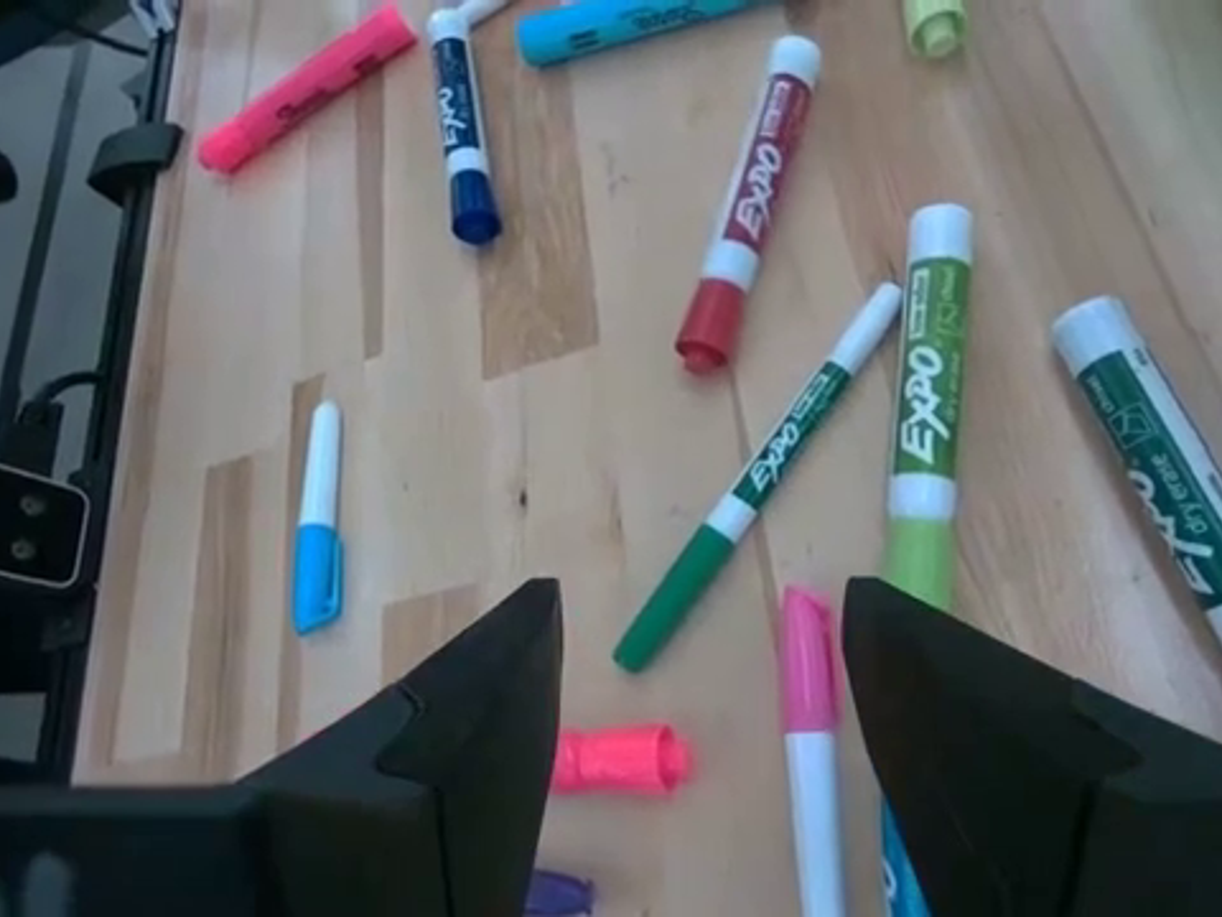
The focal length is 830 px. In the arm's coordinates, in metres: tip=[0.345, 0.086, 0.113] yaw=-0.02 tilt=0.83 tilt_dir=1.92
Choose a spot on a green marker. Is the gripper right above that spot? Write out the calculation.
Green marker: pixel (719, 533)
Going straight down, the gripper lands at: (831, 704)
Error right in the picture ≈ -0.027 m
Error up in the picture ≈ 0.047 m
Picture right, in the arm's axes = (cos(yaw), sin(yaw)) = (cos(-0.02), sin(-0.02)) = (1.000, -0.020)
Picture up, in the arm's axes = (-sin(yaw), cos(yaw)) = (0.020, 1.000)
Move = error right * picture right + error up * picture up = -0.027 * (1.000, -0.020) + 0.047 * (0.020, 1.000) = (-0.026, 0.048) m
New position = tip + move = (0.345, 0.086) + (-0.026, 0.048) = (0.319, 0.134) m
Distance to move = sqrt((-0.026)^2 + 0.048^2) = 0.055 m
Lined up (within 0.02 m)? 0.055 >= 0.02, so no
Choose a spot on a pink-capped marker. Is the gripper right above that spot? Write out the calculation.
Pink-capped marker: pixel (805, 653)
Going straight down, the gripper lands at: (831, 704)
Error right in the picture ≈ -0.005 m
Error up in the picture ≈ 0.013 m
Picture right, in the arm's axes = (cos(yaw), sin(yaw)) = (cos(-0.02), sin(-0.02)) = (1.000, -0.020)
Picture up, in the arm's axes = (-sin(yaw), cos(yaw)) = (0.020, 1.000)
Move = error right * picture right + error up * picture up = -0.005 * (1.000, -0.020) + 0.013 * (0.020, 1.000) = (-0.005, 0.013) m
New position = tip + move = (0.345, 0.086) + (-0.005, 0.013) = (0.340, 0.099) m
Distance to move = sqrt((-0.005)^2 + 0.013^2) = 0.014 m
Lined up (within 0.02 m)? 0.014 < 0.02, so yes
